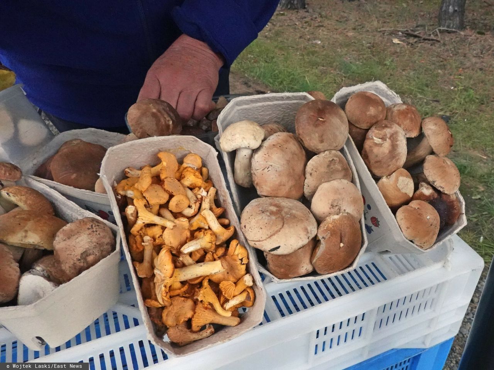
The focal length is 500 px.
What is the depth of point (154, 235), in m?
0.480
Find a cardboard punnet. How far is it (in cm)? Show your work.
Location: (209, 161)
Opposite edges: (148, 137), (227, 341)
Size in pixels = √((227 − 148)² + (341 − 137)²) = 219 px
Physical size ≈ 22.1 cm
Depth = focal length × physical size ÷ size in pixels = 500 × 22.1 ÷ 219 = 50.5 cm
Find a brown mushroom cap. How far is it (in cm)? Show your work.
Location: (278, 224)
Opposite edges: (240, 220), (316, 229)
Size in pixels = √((316 − 240)² + (229 − 220)²) = 77 px
Physical size ≈ 6.9 cm
Depth = focal length × physical size ÷ size in pixels = 500 × 6.9 ÷ 77 = 44.8 cm
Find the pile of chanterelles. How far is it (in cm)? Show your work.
Location: (184, 249)
Opposite edges: (157, 154), (209, 335)
Size in pixels = √((209 − 157)² + (335 − 154)²) = 188 px
Physical size ≈ 17.8 cm
Depth = focal length × physical size ÷ size in pixels = 500 × 17.8 ÷ 188 = 47.3 cm
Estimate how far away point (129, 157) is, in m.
0.515
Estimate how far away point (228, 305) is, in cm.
44.9
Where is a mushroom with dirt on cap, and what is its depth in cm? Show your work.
Location: (243, 147)
Opposite edges: (241, 186), (243, 120)
Size in pixels = √((243 − 241)² + (186 − 120)²) = 66 px
Physical size ≈ 6.5 cm
Depth = focal length × physical size ÷ size in pixels = 500 × 6.5 ÷ 66 = 49.2 cm
